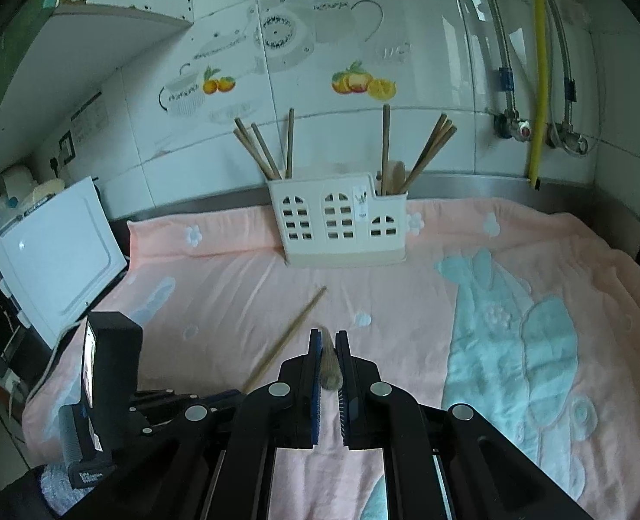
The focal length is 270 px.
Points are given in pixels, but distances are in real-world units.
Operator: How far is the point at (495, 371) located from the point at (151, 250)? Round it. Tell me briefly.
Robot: About 0.65 m apart.
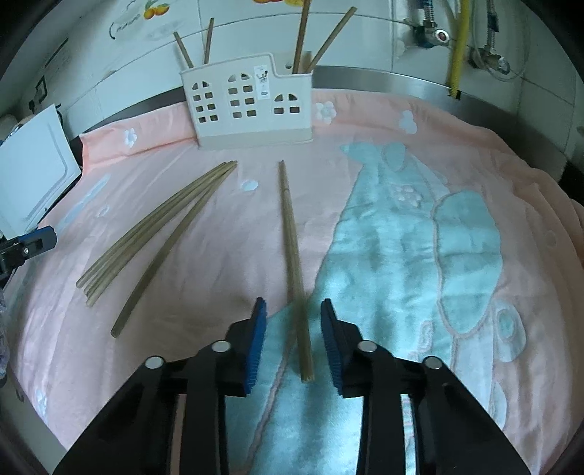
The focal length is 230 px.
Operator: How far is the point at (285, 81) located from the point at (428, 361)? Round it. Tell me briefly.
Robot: About 0.32 m apart.
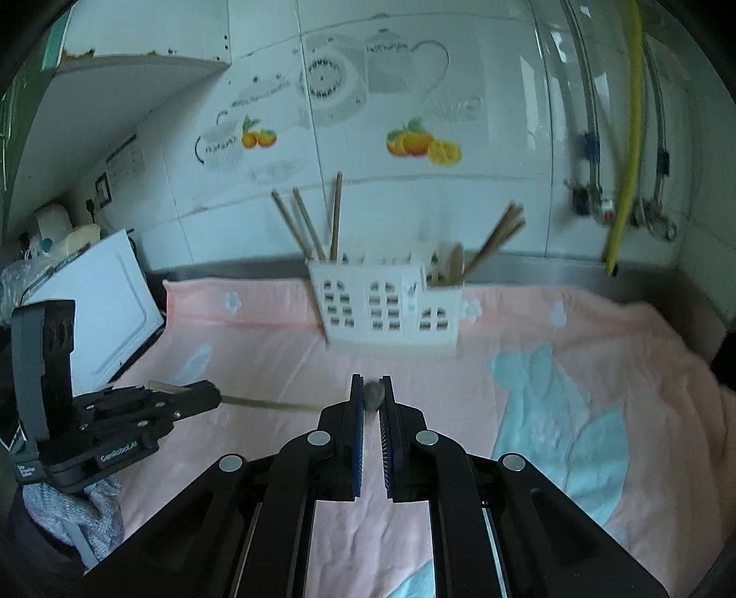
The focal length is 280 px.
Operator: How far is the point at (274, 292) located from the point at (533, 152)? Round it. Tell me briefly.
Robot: About 0.45 m apart.
